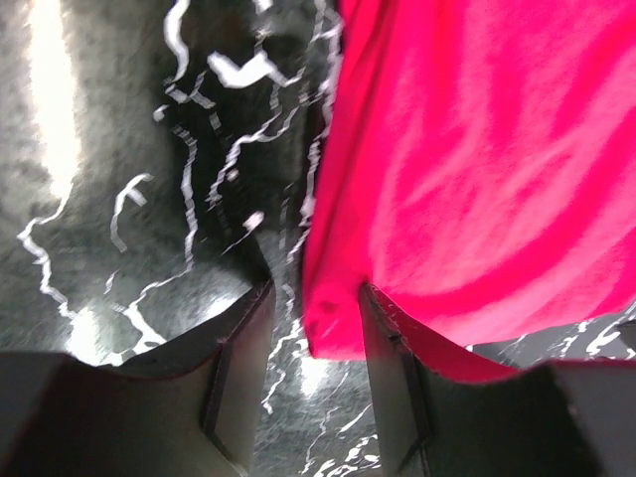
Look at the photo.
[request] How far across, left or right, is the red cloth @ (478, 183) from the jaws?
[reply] Right by 0.056m
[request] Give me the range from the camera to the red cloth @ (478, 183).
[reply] 0.133m
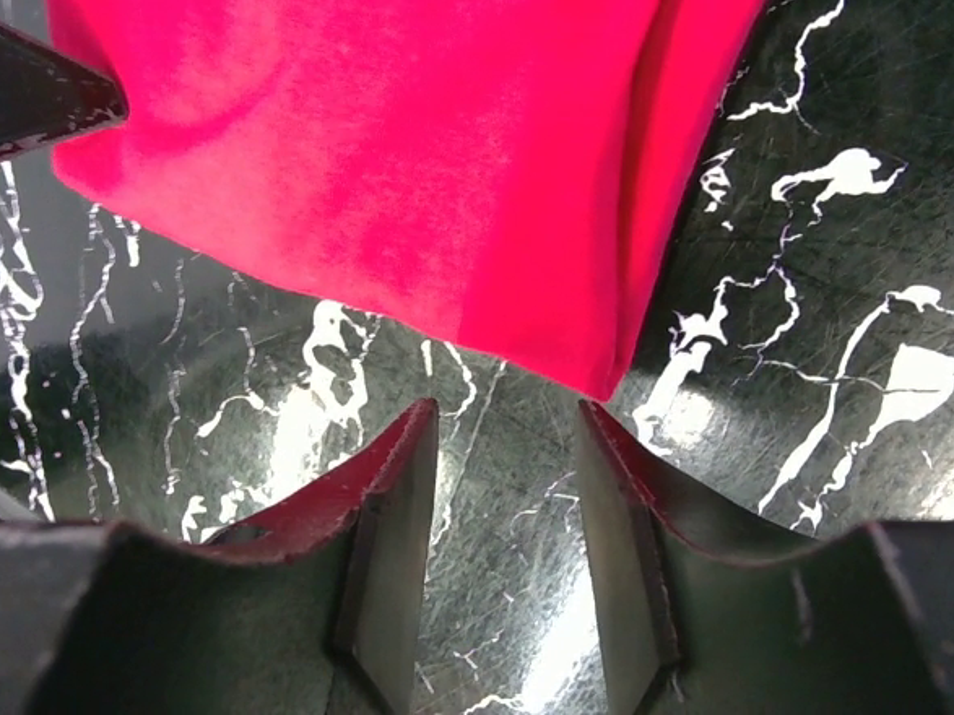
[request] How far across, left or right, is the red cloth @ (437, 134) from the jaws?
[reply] Left by 0.015m
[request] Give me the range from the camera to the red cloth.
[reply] 0.144m
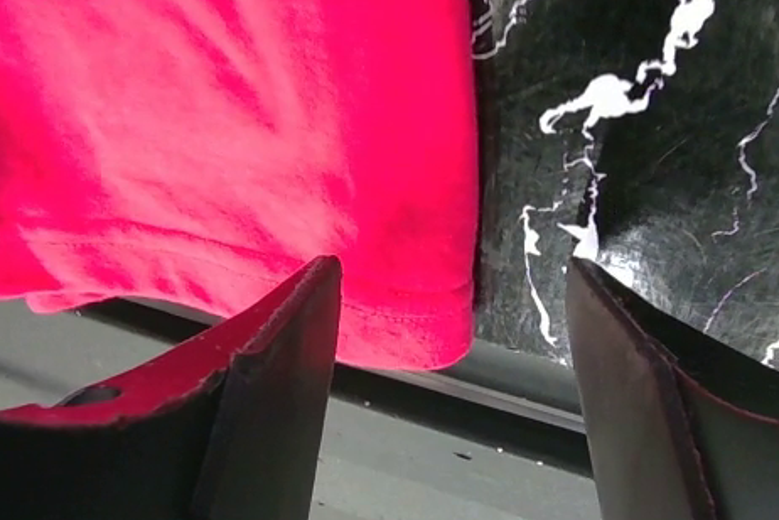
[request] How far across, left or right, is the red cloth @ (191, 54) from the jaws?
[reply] Left by 0.060m
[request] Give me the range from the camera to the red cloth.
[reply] 0.152m
